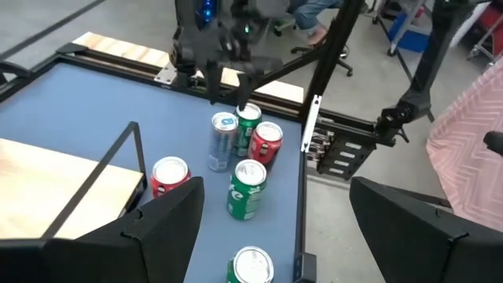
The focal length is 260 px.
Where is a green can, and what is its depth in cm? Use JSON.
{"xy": [250, 267], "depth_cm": 33.7}
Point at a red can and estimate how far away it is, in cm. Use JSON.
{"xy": [171, 171], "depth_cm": 41.2}
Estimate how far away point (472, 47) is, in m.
3.972
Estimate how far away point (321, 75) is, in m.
0.637
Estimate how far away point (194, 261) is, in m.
0.448
